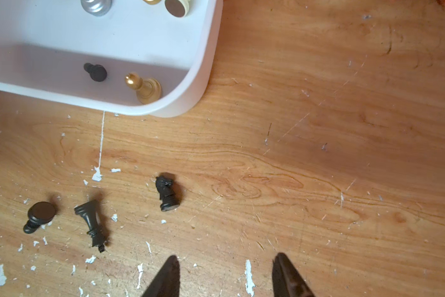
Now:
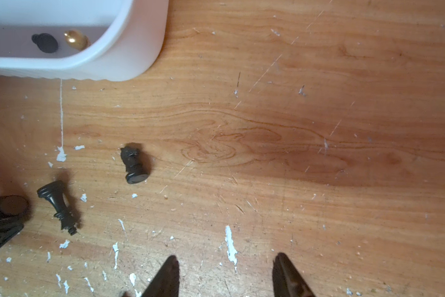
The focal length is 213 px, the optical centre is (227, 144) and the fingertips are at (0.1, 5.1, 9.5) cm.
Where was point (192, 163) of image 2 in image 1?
[220, 198]
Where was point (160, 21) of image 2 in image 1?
[208, 72]
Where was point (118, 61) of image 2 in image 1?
[173, 108]
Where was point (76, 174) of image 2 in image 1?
[109, 195]
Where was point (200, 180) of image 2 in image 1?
[226, 215]
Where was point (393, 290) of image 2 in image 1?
out of view
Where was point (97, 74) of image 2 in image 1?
[149, 114]
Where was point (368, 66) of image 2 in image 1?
[383, 134]
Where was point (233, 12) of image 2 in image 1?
[269, 70]
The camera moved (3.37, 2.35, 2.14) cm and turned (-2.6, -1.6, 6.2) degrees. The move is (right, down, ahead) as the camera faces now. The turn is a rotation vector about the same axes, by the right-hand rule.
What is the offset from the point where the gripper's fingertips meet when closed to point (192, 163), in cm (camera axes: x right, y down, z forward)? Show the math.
Match in image 1: (220, 198)
Lens distortion: small
Without the rotation = (220, 198) rotated by (2.6, 1.6, -6.2) degrees = (231, 188)
Disparity in x = 231 - 192 = 39 px
Pixels from centre = 231 - 227 = 4 px
Depth = (focal length × move right - pixels from centre × move ahead) / disparity = (213 × 3.37 - 4 × 2.14) / 39 = (717.81 - 8.56) / 39 = 709.25 / 39 = 18.2 cm
Right of the camera = (x - centre x) × depth / focal length = (192 - 227) × 18.2 / 213 = -3.0 cm
Down from the camera = (y - centre y) × depth / focal length = (163 - 144) × 18.2 / 213 = 1.6 cm
Offset = (right, down, depth) - fingertips = (-3.0, 1.6, 18.2) - (0.1, 5.1, 9.5) = (-3.1, -3.5, 8.7) cm
If I closed now, would that point be between the fingertips? no
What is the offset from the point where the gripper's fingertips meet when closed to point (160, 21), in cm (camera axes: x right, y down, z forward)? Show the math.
Match in image 1: (208, 72)
Lens distortion: small
Without the rotation = (208, 72) rotated by (2.6, 1.6, -6.2) degrees = (205, 63)
Disparity in x = 205 - 160 = 45 px
Pixels from centre = 205 - 227 = -22 px
Depth = (focal length × move right - pixels from centre × move ahead) / disparity = (213 × 3.37 - (-22) × 2.14) / 45 = (717.81 - (-47.08)) / 45 = 764.89 / 45 = 17.0 cm
Right of the camera ≈ -5.3 cm
Down from the camera ≈ -9.2 cm
Offset = (right, down, depth) - fingertips = (-5.3, -9.2, 17.0) - (0.1, 5.1, 9.5) = (-5.4, -14.3, 7.5) cm
If I closed now, would that point be between the fingertips? no
